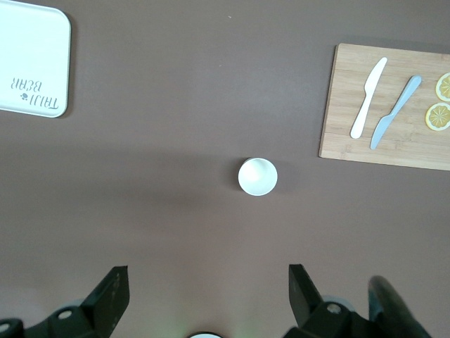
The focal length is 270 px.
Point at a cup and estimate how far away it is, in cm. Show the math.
Position in the image: (256, 176)
Opposite edges: (238, 176), (277, 176)
Size in the image = 277 - 238 = 39 px
Actual size ~ 7.6 cm
Distance = focal length * actual size / size in the image = 270 * 7.6 / 39 = 52.6 cm
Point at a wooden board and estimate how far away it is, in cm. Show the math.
Position in the image: (408, 144)
Opposite edges: (384, 163), (396, 49)
Size in the image = sqrt((396 - 384)**2 + (163 - 49)**2) = 115 px
Actual size ~ 23.8 cm
Distance = focal length * actual size / size in the image = 270 * 23.8 / 115 = 55.9 cm
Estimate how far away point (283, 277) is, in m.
0.66
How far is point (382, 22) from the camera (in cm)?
56.1
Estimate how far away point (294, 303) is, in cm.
13.1
